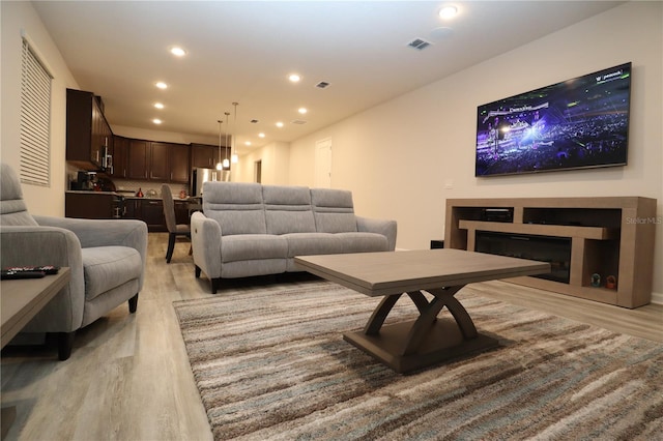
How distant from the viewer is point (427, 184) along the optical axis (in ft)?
15.3

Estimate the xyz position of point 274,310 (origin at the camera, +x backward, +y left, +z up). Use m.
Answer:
(-2.17, 0.38, -0.59)

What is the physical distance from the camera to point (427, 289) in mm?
1292

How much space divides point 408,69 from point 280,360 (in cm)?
399

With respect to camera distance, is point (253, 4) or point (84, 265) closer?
point (84, 265)

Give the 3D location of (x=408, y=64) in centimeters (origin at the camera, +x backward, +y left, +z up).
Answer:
(-410, -96, 194)

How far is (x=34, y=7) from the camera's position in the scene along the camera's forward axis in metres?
3.06

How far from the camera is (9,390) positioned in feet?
3.84

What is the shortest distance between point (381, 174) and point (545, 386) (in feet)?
14.9

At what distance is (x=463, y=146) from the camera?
416cm

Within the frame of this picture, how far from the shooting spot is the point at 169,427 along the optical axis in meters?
1.02

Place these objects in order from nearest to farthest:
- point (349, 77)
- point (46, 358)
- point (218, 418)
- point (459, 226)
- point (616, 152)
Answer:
point (218, 418)
point (46, 358)
point (616, 152)
point (459, 226)
point (349, 77)

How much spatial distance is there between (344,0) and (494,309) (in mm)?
2785

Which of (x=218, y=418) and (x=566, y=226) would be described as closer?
(x=218, y=418)

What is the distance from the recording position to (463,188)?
415cm

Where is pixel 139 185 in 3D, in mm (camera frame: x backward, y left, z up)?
(-8086, 4704, 850)

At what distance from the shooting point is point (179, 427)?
3.37 ft

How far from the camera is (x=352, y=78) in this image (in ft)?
15.1

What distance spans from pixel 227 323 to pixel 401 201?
3.79 meters

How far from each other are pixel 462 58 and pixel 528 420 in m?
3.91

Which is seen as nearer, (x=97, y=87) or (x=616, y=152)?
(x=616, y=152)

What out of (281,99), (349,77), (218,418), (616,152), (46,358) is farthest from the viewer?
(281,99)

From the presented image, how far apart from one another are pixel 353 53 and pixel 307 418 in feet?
12.5
